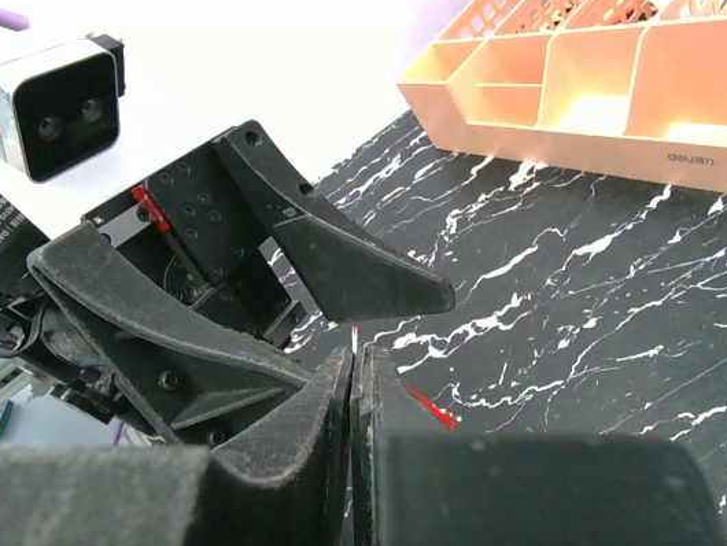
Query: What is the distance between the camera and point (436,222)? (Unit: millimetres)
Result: Roughly 514 mm.
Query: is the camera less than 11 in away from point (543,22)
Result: No.
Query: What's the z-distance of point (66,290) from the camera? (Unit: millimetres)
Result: Point (66,290) sits about 171 mm away.
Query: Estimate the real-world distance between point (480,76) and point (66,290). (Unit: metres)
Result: That's roughly 0.43 m.
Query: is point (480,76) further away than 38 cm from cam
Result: Yes.
